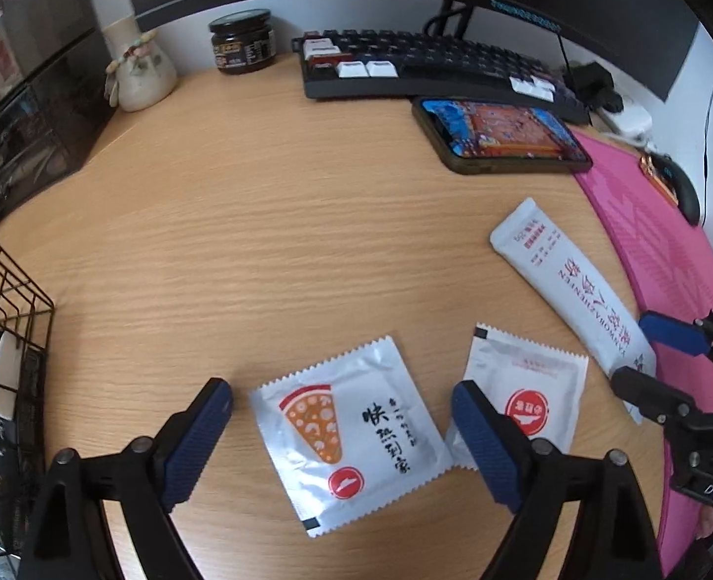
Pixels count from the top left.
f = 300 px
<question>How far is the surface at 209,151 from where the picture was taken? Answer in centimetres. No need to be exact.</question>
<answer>Roughly 18 centimetres.</answer>
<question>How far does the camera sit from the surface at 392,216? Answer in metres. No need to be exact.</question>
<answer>The surface at 392,216 sits about 0.16 metres away.</answer>
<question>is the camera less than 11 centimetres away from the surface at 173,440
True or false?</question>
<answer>true</answer>
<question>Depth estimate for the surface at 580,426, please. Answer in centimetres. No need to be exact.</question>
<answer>Looks like 11 centimetres.</answer>
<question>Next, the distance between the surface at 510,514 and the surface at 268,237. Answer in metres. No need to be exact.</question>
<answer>Just about 0.18 metres.</answer>
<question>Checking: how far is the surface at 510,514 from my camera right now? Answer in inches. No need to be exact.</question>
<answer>4 inches from the camera.</answer>
